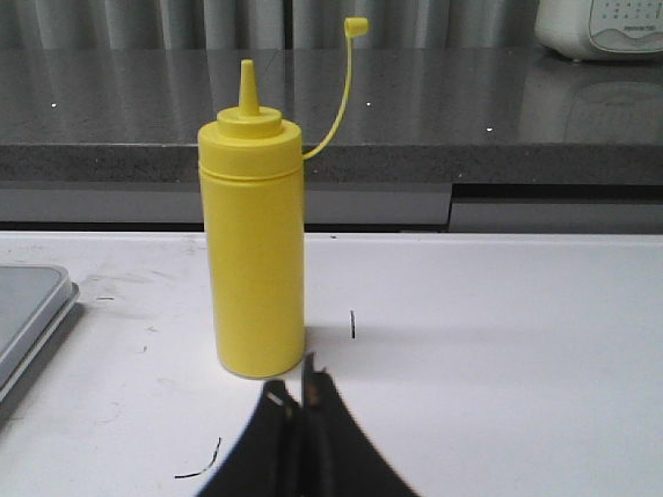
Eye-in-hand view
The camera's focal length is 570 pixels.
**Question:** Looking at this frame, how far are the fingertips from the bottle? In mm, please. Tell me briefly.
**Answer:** Roughly 219mm.

